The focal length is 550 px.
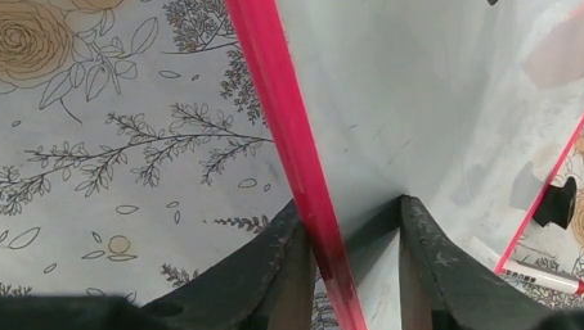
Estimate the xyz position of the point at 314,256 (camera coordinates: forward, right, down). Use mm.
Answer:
(124, 5, 20)

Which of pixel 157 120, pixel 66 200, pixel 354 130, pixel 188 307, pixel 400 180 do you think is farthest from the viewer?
pixel 157 120

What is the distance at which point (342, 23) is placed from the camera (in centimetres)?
9.6

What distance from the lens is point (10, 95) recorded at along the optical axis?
22.6 cm

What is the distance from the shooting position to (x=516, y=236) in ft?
0.908

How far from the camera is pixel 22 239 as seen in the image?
0.215 m

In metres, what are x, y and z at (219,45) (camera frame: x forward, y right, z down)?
(0.265, -0.033, -0.057)

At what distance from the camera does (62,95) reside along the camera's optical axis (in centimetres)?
23.3

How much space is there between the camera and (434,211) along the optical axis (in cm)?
16.5

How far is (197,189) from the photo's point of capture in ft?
0.800

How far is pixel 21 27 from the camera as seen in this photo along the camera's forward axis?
9.20 inches

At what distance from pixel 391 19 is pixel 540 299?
9.71 inches

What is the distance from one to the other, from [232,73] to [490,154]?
5.05 inches

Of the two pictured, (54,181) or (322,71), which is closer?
(322,71)

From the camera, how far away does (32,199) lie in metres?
0.220

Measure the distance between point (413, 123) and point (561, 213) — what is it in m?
0.211

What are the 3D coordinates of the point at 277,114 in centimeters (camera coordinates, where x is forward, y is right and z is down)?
(9.3, -0.2, -0.8)

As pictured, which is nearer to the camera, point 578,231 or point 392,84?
point 392,84

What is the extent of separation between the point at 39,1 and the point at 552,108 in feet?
0.755

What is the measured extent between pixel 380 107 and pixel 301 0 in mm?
38

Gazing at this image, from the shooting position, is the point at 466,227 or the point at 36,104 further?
the point at 36,104

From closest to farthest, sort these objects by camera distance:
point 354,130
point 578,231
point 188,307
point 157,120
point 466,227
point 188,307 → point 354,130 → point 466,227 → point 157,120 → point 578,231

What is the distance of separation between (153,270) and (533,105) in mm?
167
